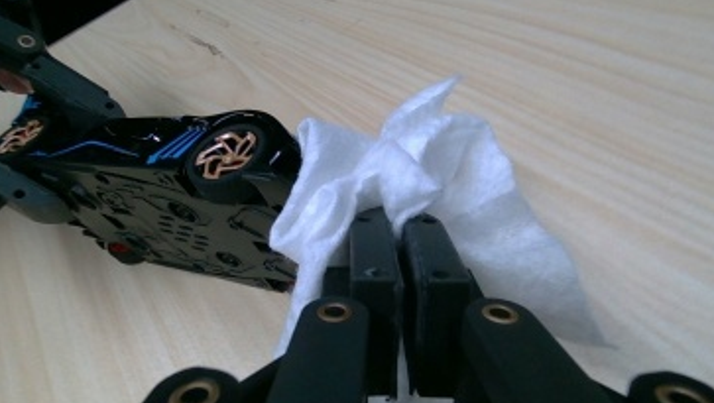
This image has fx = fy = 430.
### Is it more than 0.09 metres from the camera to the spot at pixel x=693, y=315? Write 1 for yes and 0 for no.
1

### how far is the spot at pixel x=543, y=95 from the spot at pixel x=679, y=179 in real life
0.063 metres

### Which lies at a shorter distance from the camera: the spot at pixel x=158, y=87 or the spot at pixel x=557, y=115?
The spot at pixel x=557, y=115

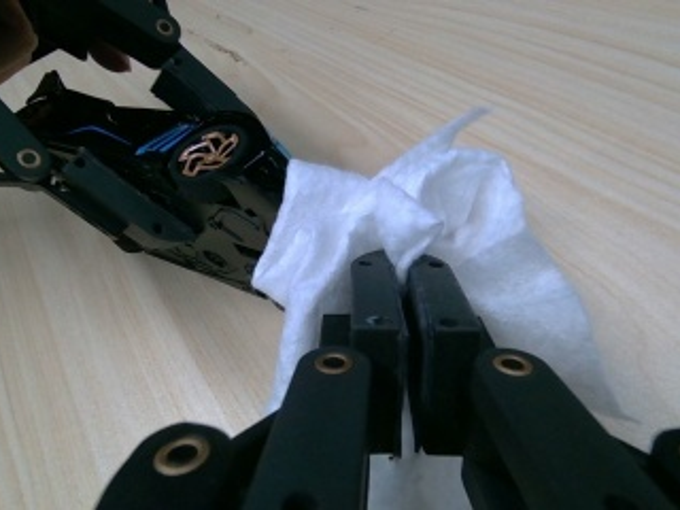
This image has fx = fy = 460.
### Is it more than 0.3 metres from the camera to the spot at pixel x=194, y=147? Write 1 for yes and 0 for no.
0

### how far is the spot at pixel x=338, y=243 from the spot at pixel x=627, y=35 in real life
0.188 metres

### Which lies at a shorter distance from the camera: the spot at pixel x=28, y=228 or the spot at pixel x=627, y=35?
The spot at pixel x=627, y=35

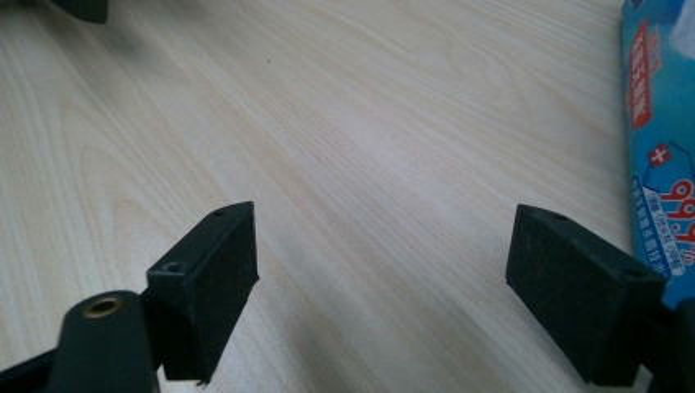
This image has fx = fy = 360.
### Is it more than 0.14 metres from the camera to the spot at pixel x=607, y=266? Write 1 for yes and 0 for no.
0

### how far is the spot at pixel x=346, y=53 from the spot at pixel x=258, y=305 in real life
0.143 metres

### Which lies at a shorter distance from the camera: the spot at pixel x=18, y=140 or the spot at pixel x=130, y=205?
The spot at pixel x=130, y=205

